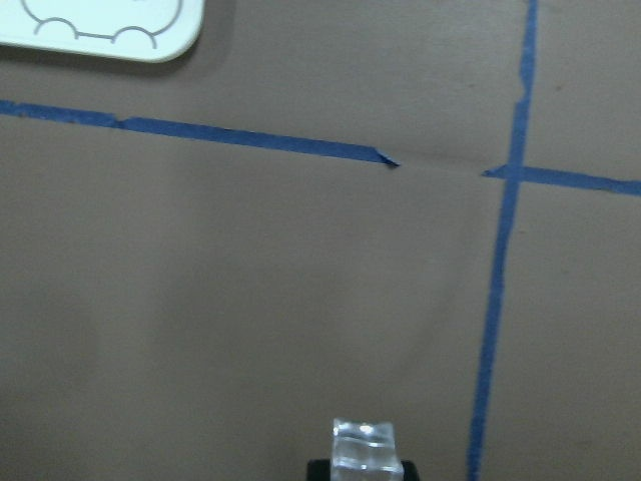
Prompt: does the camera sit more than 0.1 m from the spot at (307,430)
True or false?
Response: true

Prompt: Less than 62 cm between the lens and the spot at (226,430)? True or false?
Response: true

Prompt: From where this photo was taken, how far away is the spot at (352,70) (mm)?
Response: About 301 mm.

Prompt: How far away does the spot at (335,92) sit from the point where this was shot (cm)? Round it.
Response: Looks like 30 cm.

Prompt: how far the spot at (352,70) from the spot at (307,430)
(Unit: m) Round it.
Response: Around 0.24 m.

